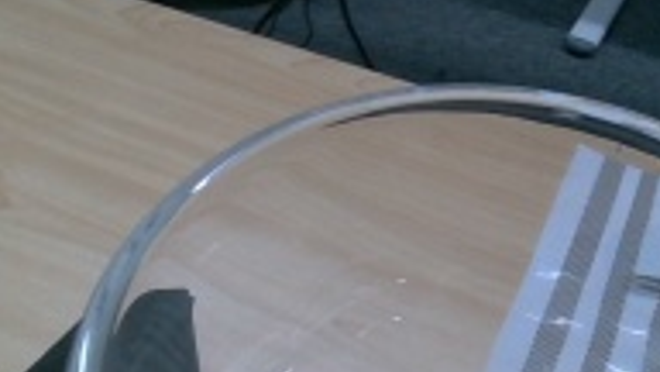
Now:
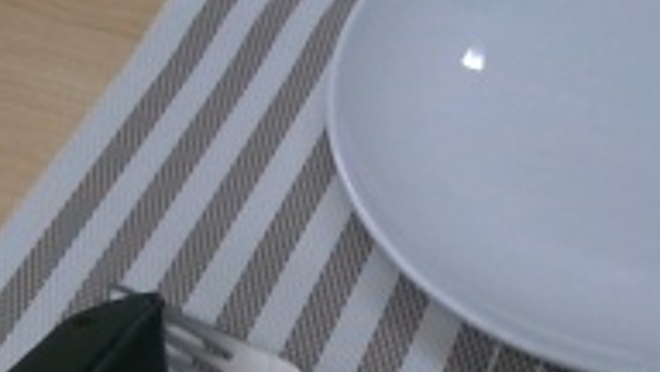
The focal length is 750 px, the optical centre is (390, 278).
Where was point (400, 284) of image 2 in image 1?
out of view
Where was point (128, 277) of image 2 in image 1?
out of view
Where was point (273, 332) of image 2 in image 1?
out of view
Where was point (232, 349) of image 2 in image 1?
out of view
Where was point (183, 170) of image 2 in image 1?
out of view
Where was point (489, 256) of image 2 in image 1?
out of view
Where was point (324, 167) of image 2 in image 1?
out of view
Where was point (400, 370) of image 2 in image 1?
out of view
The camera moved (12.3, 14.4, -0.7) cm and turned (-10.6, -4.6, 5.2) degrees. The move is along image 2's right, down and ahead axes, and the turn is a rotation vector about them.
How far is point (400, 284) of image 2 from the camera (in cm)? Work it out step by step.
In image 1: out of view, so can't triangulate
Depth ≈ 22.5 cm
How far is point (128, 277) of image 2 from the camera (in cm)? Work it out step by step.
In image 1: out of view, so can't triangulate
Depth ≈ 23.2 cm
